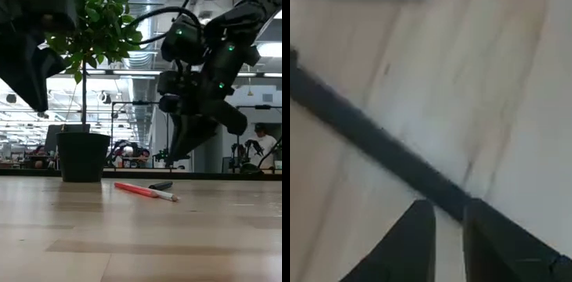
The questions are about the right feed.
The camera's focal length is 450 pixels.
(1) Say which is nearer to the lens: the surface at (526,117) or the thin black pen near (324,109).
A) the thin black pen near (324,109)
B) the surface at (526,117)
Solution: A
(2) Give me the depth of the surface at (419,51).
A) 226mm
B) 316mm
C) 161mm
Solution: C
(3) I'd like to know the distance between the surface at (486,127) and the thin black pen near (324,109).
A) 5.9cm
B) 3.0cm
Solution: A
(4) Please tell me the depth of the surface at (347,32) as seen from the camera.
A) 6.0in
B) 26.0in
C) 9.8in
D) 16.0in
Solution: A
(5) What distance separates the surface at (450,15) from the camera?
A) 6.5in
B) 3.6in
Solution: A
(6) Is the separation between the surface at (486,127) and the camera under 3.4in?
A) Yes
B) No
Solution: B
